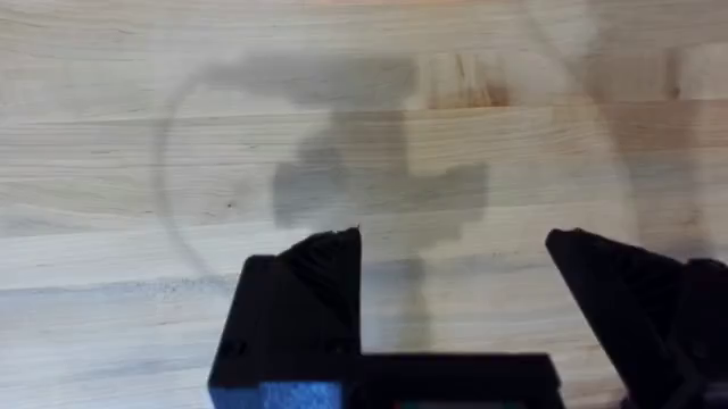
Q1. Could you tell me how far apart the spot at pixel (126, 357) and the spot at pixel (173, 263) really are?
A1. 103 millimetres

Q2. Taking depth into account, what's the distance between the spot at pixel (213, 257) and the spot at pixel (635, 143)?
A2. 405 millimetres

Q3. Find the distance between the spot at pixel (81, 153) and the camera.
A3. 340 millimetres

